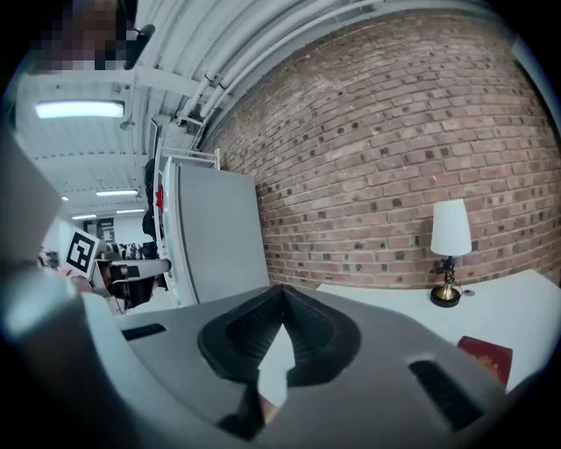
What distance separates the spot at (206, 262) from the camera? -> 595 mm.
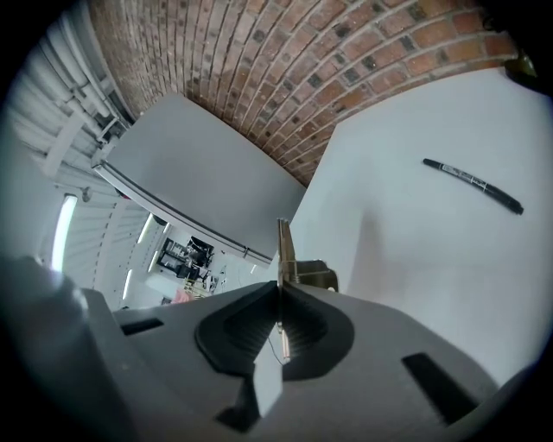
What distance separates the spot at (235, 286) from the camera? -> 2095 mm.
